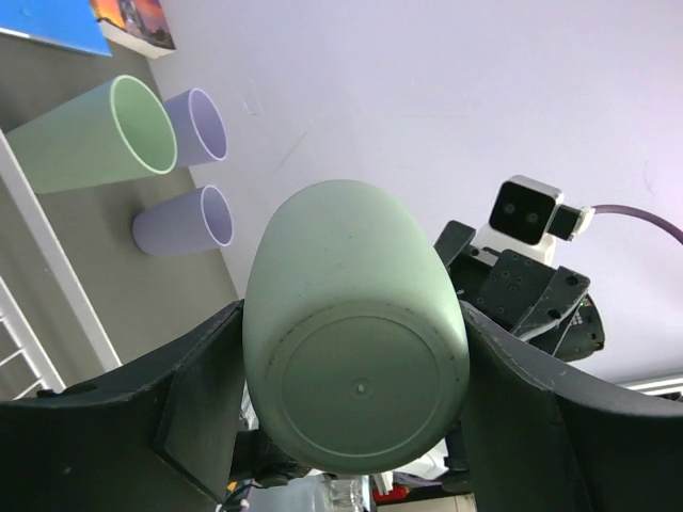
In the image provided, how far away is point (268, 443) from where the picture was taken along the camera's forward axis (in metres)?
0.523

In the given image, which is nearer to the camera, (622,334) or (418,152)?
(418,152)

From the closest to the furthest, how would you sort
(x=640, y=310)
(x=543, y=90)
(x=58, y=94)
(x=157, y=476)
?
1. (x=157, y=476)
2. (x=58, y=94)
3. (x=543, y=90)
4. (x=640, y=310)

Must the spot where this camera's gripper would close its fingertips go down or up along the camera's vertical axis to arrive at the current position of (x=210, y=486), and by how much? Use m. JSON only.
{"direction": "down", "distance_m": 0.039}

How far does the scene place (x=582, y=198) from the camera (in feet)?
2.323

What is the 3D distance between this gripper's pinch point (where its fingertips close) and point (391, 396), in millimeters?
53

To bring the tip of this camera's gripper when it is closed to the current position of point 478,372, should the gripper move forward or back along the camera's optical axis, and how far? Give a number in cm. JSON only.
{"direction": "back", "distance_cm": 4.0}

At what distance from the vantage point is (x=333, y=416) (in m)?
0.100

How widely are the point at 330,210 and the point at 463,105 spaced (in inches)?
24.57

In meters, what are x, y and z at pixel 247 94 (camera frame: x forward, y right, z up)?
(0.691, -0.167, 0.270)

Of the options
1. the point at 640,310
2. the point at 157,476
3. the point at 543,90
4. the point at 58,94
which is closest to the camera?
the point at 157,476

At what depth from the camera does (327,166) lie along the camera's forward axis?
2.364 feet

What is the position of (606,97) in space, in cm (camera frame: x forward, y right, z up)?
(65.4, 41.2, 25.3)

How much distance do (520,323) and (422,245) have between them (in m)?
0.153

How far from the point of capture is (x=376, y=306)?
92 millimetres

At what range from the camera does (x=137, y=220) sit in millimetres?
517

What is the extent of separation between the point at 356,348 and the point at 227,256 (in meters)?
0.721

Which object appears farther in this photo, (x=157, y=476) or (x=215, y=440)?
(x=215, y=440)

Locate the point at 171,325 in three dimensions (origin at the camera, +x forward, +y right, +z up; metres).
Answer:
(0.547, -0.232, -0.091)

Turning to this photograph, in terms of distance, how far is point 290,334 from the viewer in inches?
3.66

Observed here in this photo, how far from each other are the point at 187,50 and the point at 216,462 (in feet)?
2.377

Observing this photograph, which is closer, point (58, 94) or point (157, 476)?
point (157, 476)

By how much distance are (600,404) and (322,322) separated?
54mm

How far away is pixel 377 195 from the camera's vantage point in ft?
0.479

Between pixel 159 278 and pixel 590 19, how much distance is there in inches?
28.75

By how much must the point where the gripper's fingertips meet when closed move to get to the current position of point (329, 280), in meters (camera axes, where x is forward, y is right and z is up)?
(-0.054, -0.005, 0.014)

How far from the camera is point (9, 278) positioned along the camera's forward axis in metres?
0.345
